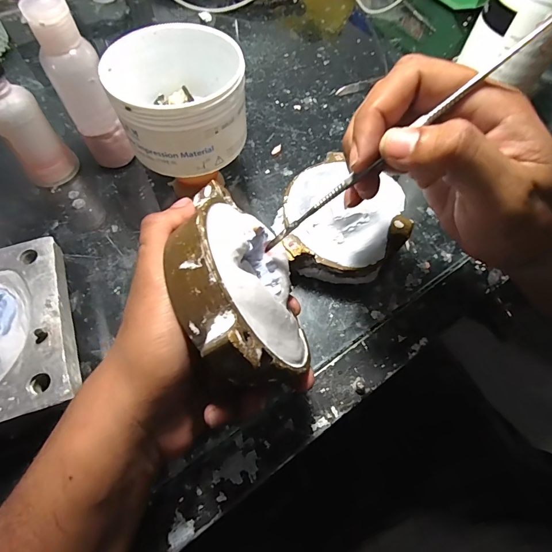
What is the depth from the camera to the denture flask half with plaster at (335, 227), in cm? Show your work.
Opposite edges: (272, 227), (413, 226)
True size across the line of sight ~ 11.6 cm
Apparent size = sqrt((413 - 272)**2 + (227 - 226)**2) = 141 px
Focal length ~ 350 px
Depth = focal length * true size / apparent size = 350 * 11.6 / 141 = 28.8 cm
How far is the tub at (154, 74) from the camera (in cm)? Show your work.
Opposite edges: (177, 22), (177, 178)
True size across the line of sight ~ 11.2 cm
Apparent size = 178 - 22 = 156 px
Depth = focal length * true size / apparent size = 350 * 11.2 / 156 = 25.1 cm
